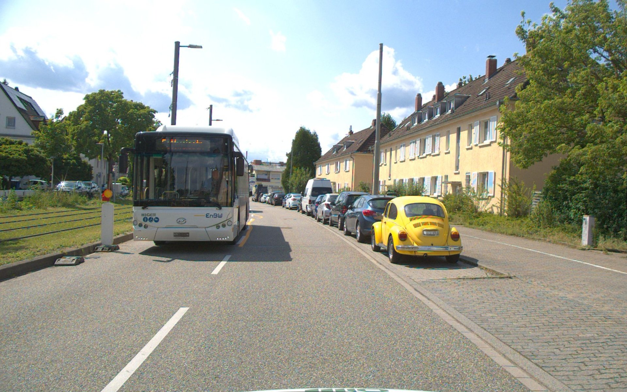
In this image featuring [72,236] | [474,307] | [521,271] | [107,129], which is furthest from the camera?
[107,129]

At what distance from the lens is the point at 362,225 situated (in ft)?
54.2

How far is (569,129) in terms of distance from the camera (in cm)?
2279

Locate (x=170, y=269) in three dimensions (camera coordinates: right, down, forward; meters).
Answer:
(-3.02, 1.50, 10.74)

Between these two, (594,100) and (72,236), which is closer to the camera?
(72,236)

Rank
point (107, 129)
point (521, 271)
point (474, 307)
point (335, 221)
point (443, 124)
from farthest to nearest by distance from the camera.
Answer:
point (107, 129), point (443, 124), point (335, 221), point (521, 271), point (474, 307)

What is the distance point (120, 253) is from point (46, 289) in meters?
5.00

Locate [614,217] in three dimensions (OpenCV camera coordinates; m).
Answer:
(10.09, 0.79, 17.96)

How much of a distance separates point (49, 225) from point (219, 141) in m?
10.3

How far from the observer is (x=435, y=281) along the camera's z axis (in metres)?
9.38

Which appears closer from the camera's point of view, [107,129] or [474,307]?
[474,307]

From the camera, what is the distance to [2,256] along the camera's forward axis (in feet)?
37.3

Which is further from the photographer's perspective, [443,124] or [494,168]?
[443,124]

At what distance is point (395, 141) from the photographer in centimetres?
4769

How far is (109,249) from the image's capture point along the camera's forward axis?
13.6 meters

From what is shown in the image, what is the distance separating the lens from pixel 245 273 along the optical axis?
10316mm

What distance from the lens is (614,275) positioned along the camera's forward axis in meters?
10.1

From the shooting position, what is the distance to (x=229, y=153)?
1401 centimetres

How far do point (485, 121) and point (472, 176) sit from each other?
325 cm

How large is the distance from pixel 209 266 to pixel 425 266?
464cm

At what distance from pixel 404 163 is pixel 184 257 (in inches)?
1362

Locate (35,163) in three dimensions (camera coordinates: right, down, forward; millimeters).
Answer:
(-28605, -2800, 53316)

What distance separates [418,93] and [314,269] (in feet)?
145
